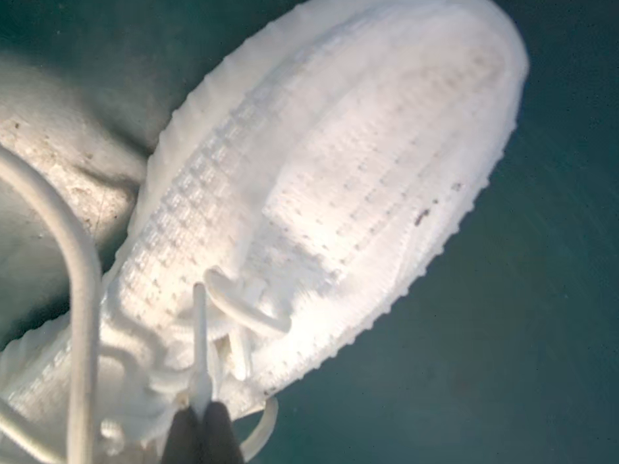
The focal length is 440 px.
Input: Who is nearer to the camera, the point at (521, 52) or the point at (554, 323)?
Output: The point at (521, 52)
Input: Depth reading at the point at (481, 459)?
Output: 24.1 centimetres
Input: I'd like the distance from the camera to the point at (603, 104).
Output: 15.9 centimetres
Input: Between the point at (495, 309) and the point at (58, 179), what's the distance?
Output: 16.9 centimetres
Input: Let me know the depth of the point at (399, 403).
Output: 21.7 centimetres
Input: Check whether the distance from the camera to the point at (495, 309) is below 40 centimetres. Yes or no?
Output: Yes
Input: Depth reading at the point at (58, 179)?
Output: 13.8 centimetres
